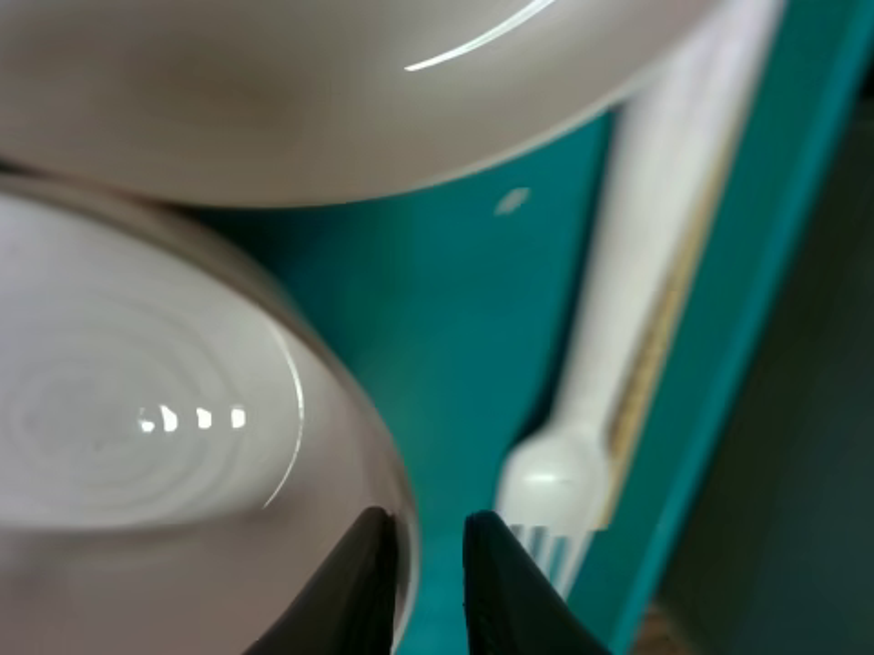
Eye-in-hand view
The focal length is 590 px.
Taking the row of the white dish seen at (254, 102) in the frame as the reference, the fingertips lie below it.
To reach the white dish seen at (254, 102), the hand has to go left.
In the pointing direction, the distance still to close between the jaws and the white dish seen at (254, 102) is 4.0 centimetres.
